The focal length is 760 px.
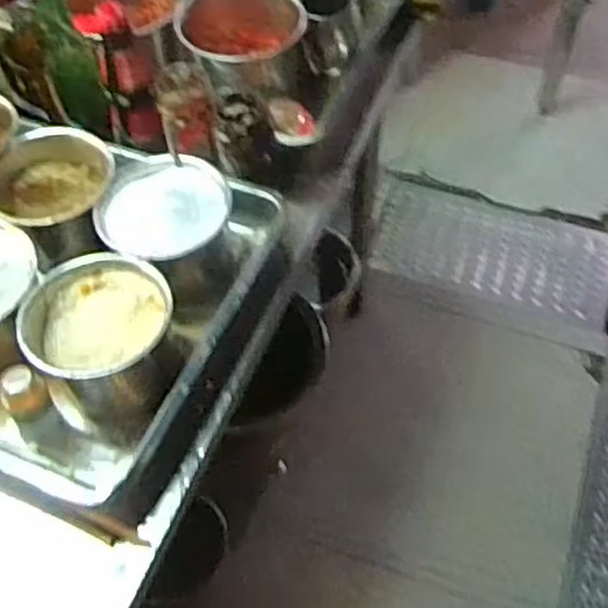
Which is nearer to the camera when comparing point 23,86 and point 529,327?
point 23,86

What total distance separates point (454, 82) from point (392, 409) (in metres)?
0.923

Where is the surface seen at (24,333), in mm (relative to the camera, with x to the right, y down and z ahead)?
(-256, 27, 705)

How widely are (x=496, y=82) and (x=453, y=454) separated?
99.5 centimetres

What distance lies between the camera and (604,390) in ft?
5.003

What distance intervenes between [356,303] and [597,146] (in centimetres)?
75.2

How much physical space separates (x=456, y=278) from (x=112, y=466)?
117.0 cm

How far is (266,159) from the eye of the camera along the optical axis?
2.762 feet

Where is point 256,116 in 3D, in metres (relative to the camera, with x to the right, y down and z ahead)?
(-0.052, -0.208, 0.845)

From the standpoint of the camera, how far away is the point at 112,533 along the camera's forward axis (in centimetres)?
66.4

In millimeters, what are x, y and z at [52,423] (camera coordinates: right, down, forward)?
(-231, 110, 707)

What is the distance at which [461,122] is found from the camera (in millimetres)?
1927

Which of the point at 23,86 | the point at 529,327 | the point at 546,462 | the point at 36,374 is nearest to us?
the point at 36,374

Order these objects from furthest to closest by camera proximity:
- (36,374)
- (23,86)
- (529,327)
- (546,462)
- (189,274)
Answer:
(529,327)
(546,462)
(23,86)
(189,274)
(36,374)

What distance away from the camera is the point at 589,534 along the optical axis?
137.6cm

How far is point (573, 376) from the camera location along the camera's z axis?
5.077ft

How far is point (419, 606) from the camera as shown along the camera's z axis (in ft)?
4.385

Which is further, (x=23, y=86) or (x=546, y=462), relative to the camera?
(x=546, y=462)

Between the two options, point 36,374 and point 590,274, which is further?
point 590,274

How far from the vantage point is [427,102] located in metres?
1.956

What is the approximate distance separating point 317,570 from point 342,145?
0.794m

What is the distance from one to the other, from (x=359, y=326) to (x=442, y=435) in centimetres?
29.5

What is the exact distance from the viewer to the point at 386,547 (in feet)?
4.544
